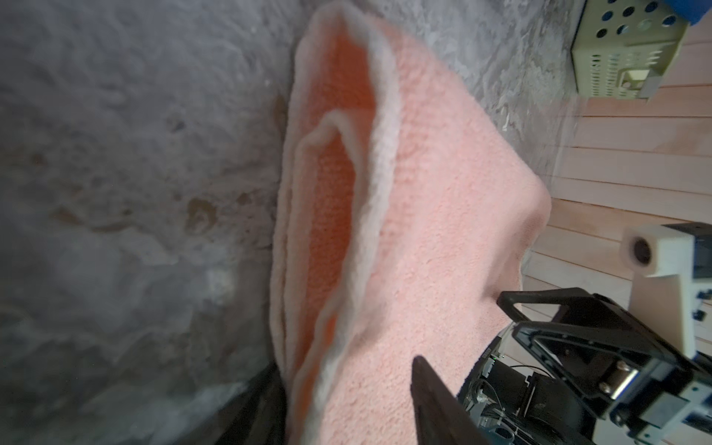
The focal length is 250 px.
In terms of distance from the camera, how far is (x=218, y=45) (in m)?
0.055

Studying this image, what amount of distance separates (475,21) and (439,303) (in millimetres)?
145

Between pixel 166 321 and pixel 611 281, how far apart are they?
2.747 ft

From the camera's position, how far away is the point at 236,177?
0.212 ft

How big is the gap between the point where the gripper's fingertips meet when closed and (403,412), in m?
0.072

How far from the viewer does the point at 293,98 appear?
2.69 inches

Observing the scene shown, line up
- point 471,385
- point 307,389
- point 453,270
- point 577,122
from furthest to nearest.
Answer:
1. point 577,122
2. point 471,385
3. point 453,270
4. point 307,389

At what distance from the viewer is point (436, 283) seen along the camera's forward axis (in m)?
0.143

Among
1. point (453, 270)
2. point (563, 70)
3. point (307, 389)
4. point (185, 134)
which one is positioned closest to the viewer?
point (185, 134)

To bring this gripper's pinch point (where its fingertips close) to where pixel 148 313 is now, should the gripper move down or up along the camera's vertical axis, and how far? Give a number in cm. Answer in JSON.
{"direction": "up", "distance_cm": 3.2}

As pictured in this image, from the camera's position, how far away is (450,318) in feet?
0.579

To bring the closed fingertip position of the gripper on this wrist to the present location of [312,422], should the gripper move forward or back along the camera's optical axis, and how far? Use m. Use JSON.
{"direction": "back", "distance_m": 0.020}

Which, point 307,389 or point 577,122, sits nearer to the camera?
point 307,389

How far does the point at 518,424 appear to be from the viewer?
38.7 cm

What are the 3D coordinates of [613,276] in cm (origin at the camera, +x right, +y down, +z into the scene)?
(61.1, 10.2, 57.3)

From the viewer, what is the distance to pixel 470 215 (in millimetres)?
153

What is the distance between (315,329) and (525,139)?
0.938ft

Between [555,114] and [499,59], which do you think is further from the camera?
[555,114]

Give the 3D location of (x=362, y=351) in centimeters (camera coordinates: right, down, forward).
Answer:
(0.6, 4.9, 10.6)

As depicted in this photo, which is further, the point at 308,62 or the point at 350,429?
the point at 350,429

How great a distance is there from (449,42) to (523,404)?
48.6cm

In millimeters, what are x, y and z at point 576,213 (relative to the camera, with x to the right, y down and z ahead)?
(558, -36, 611)

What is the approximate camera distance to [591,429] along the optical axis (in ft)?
1.164

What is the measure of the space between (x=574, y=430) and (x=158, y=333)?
0.531 metres

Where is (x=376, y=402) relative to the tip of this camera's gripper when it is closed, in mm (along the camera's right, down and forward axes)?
(14, 27, 25)

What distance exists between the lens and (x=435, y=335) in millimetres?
161
